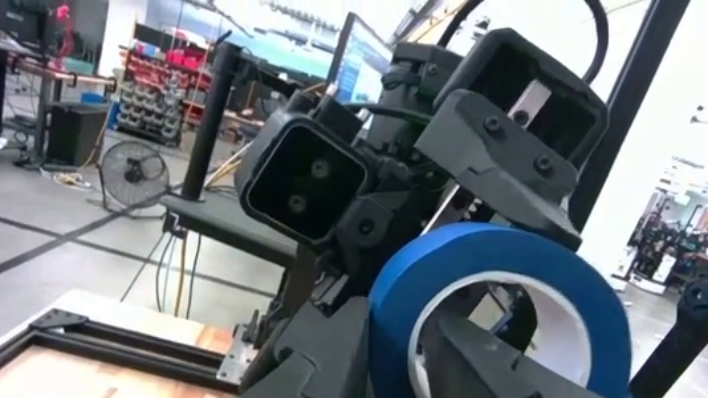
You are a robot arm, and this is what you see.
L/R of the blue tape roll at (467, 250) w.r.t. gripper = right
Own-frame vertical fingertip shift toward the blue tape roll at (467, 250) = up
